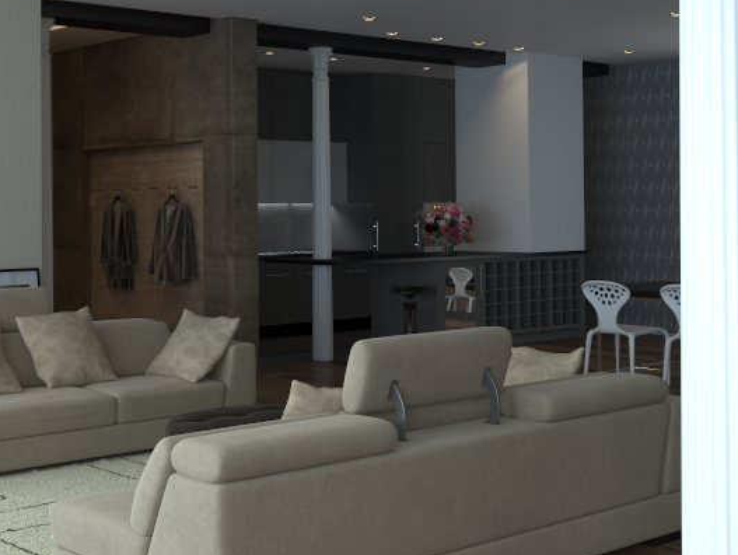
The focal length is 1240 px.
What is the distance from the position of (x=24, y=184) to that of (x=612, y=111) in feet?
25.2

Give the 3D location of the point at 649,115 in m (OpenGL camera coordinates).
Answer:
(3.09, 1.80, -13.95)

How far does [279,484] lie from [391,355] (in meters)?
0.75

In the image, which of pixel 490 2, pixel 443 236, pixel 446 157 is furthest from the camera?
pixel 446 157

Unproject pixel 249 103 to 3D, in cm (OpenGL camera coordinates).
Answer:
(-99, 145, -1026)

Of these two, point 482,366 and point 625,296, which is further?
point 625,296

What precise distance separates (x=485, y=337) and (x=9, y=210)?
5067 mm

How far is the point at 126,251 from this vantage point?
11.4 m

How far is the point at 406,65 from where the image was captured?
13.8 m

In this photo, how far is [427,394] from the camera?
4.58m

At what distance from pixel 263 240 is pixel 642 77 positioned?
4.63m

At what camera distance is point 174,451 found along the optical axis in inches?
151

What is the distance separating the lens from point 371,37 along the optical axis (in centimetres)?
1164

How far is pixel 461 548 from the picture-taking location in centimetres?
446

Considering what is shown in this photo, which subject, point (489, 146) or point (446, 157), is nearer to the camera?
point (489, 146)

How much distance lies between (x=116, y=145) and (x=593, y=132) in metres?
5.83

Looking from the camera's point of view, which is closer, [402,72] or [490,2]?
[490,2]

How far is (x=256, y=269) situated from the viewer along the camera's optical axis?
10387 millimetres

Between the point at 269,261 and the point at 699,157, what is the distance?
977 centimetres

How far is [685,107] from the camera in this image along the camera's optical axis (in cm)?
206

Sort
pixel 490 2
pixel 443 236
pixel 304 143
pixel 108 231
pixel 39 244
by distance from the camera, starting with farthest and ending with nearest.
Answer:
pixel 304 143, pixel 443 236, pixel 108 231, pixel 490 2, pixel 39 244

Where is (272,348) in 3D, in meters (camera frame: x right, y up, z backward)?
(-0.98, -0.71, -12.57)

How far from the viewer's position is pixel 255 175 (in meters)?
10.3
